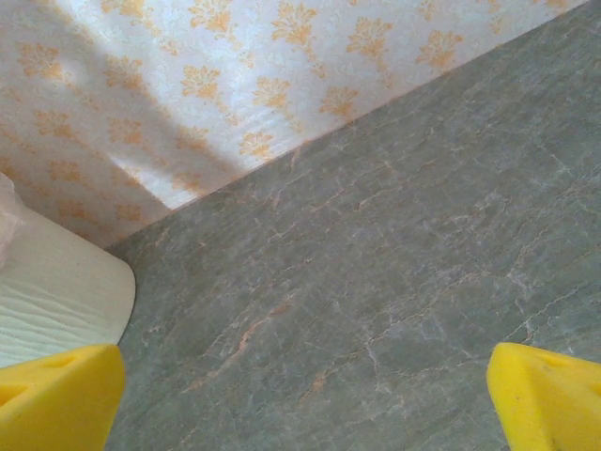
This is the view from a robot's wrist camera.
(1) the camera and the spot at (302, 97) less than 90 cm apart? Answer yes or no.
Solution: Yes.
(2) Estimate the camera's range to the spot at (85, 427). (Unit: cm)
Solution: 7.9 cm.
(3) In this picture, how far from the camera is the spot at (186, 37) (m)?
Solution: 0.432 m.
